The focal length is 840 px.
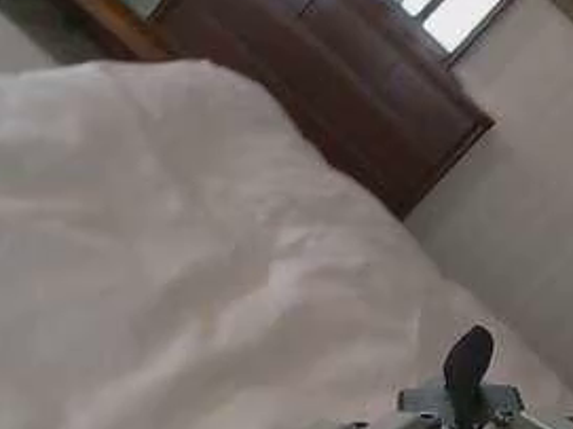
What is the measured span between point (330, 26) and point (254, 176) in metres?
1.89

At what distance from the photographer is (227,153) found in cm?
108.6

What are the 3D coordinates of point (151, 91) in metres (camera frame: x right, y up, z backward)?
(-0.154, 0.143, -1.001)

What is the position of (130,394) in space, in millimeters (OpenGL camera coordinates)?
(-90, -105, -506)

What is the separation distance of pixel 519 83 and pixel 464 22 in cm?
33.1

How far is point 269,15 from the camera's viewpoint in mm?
2906

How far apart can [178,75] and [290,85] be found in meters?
1.81

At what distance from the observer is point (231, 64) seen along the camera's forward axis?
2.95m

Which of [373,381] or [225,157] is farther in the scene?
[225,157]

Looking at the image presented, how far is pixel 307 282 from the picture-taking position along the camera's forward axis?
2.844ft

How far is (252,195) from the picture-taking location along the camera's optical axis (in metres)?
1.03

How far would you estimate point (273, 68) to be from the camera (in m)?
2.93

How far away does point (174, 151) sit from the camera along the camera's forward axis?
0.91 meters

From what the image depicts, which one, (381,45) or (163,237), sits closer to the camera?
(163,237)

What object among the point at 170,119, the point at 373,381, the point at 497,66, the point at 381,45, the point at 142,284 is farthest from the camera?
the point at 497,66

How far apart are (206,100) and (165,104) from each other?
0.15 m

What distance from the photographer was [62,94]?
752 millimetres

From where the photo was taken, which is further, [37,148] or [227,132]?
[227,132]

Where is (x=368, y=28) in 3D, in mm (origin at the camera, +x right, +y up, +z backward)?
(287, 641, -2858)

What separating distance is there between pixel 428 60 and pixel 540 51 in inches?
26.26

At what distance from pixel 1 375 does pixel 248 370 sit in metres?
0.22

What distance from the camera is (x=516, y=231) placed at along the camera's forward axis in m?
3.38

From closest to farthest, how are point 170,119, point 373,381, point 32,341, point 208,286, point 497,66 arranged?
point 32,341 → point 208,286 → point 373,381 → point 170,119 → point 497,66
